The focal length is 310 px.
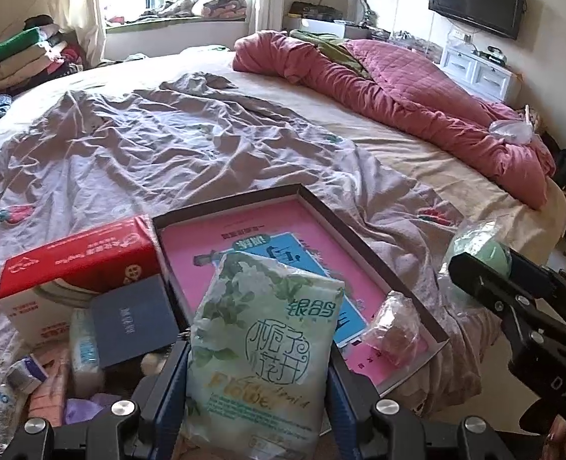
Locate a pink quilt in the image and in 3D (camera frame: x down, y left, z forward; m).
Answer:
(410, 102), at (-0.378, -0.374, 0.794)

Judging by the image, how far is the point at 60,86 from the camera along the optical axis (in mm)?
1075

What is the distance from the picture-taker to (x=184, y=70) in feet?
3.81

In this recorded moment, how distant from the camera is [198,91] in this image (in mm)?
785

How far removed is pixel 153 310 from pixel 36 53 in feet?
6.17

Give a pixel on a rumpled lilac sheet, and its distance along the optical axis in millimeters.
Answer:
(159, 142), 594 millimeters

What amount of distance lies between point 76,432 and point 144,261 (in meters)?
0.22

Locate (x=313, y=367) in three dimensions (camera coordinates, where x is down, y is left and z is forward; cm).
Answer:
(4.6, -1.1, 9.8)

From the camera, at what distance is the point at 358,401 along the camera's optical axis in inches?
3.06

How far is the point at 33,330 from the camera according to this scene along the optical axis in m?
0.22

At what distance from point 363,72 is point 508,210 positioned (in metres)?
0.72

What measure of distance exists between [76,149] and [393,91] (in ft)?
2.85

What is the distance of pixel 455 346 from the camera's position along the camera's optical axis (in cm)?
31.8

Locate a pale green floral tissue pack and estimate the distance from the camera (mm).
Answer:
[261, 354], 100 mm

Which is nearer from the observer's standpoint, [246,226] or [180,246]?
[180,246]

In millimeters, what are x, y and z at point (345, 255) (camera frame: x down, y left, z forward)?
(32, -82, 394)

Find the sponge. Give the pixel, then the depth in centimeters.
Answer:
(478, 248), 15.1 centimeters

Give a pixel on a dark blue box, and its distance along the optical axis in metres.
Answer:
[134, 324], 0.224 metres

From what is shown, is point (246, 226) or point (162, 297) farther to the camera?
point (246, 226)

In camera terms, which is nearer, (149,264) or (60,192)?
(149,264)

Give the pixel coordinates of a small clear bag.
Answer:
[395, 329]

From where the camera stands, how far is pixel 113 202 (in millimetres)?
439

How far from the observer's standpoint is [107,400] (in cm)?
18.7
